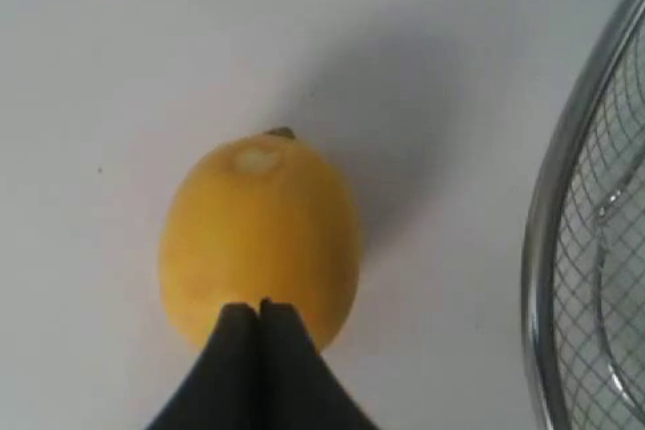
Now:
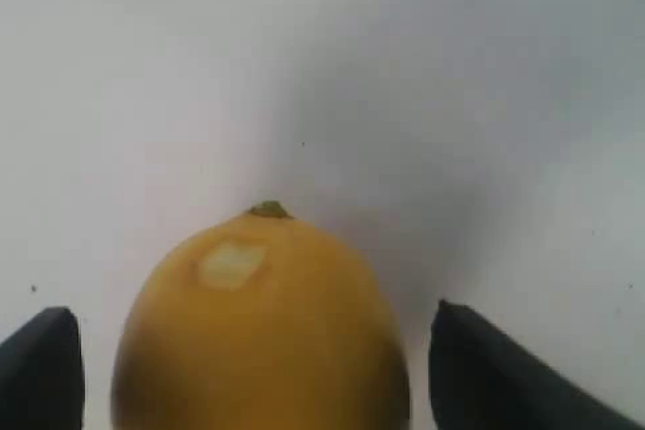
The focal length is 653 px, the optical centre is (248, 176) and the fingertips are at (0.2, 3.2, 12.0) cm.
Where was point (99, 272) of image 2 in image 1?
[138, 163]
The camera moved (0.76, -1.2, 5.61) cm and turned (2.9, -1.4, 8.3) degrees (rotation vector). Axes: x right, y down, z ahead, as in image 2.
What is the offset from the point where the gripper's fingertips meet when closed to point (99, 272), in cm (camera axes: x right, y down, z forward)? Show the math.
Same point in image 1: (138, 163)
Lens distortion: small
With the camera's turn undone = (138, 163) rotated by (-2.9, 1.4, -8.3) degrees = (156, 211)
Parallax in y = 211 − 272 = -61 px
Pixels from centre = 211 − 176 = 35 px
Depth = (focal length × move down − pixels from centre × move ahead) ÷ parallax = (653 × (-1.2) − 35 × 5.61) ÷ (-61) = (-783.6 − 196.35) ÷ (-61) = -979.95 ÷ (-61) = 16.1 cm
Right of the camera = (x − centre x) × depth ÷ focal length = (99 − 248) × 16.1 ÷ 653 = -3.7 cm
Down from the camera = (y − centre y) × depth ÷ focal length = (272 − 176) × 16.1 ÷ 653 = 2.4 cm
From the fingertips = (right, down, depth) − fingertips = (-3.7, 2.4, 16.1) − (0.2, 3.2, 12.0) = (-3.9, -0.8, 4.1) cm
Is that point where the fingertips would close? no
